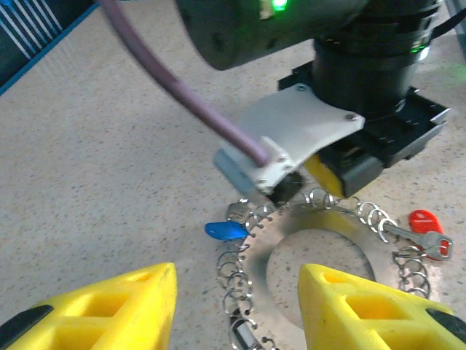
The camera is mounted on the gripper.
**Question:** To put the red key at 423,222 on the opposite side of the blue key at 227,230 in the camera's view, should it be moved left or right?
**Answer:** left

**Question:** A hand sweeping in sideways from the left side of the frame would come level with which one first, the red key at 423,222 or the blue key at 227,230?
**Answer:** the blue key

